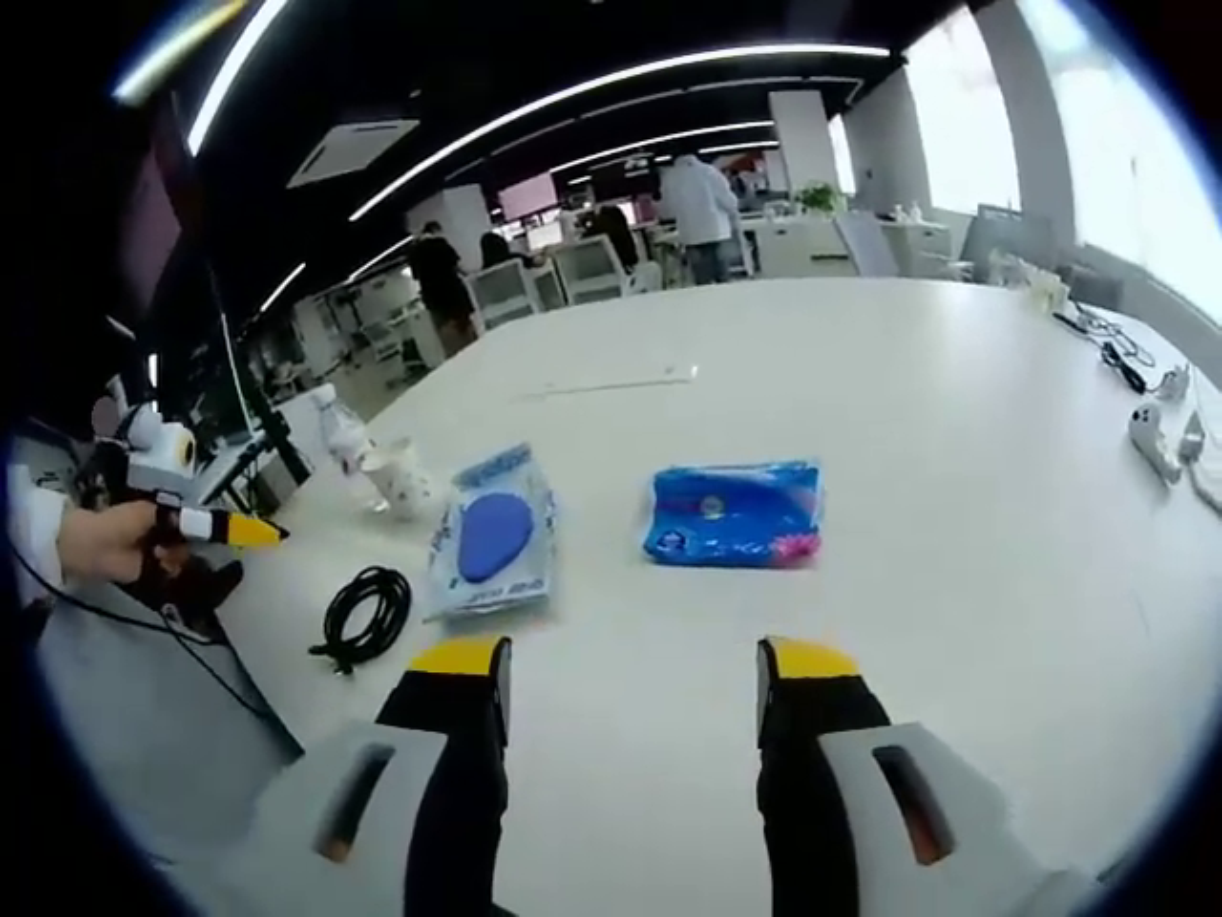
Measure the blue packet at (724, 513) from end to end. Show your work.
True size ≈ 12.7 cm
Opposite edges: (653, 513), (820, 513)
Apparent size = 820 - 653 = 167 px
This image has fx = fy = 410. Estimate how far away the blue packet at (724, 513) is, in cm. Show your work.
Depth = focal length × true size / apparent size = 410 × 12.7 / 167 = 31.2 cm
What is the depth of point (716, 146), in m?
4.033
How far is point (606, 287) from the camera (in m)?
2.501
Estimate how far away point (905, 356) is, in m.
0.455
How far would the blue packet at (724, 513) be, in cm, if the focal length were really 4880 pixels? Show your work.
Depth = focal length × true size / apparent size = 4880 × 12.7 / 167 = 371.1 cm
